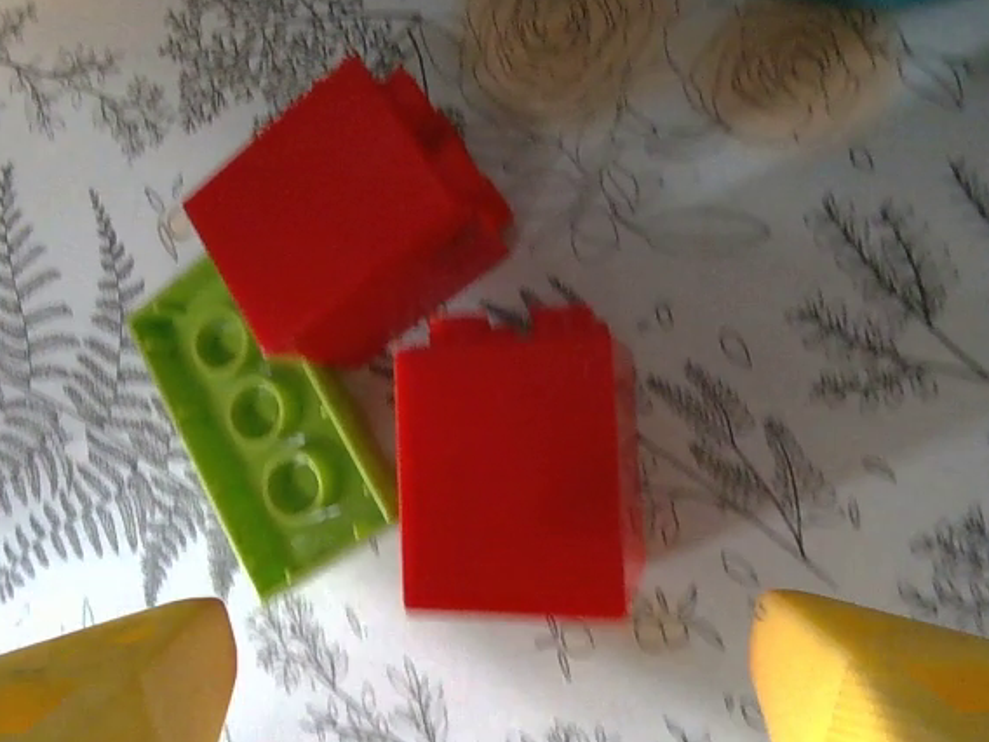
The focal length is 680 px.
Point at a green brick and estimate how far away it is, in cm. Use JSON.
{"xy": [262, 448], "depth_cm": 13.0}
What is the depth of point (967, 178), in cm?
10.6
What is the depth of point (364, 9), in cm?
14.0
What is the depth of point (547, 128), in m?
0.13
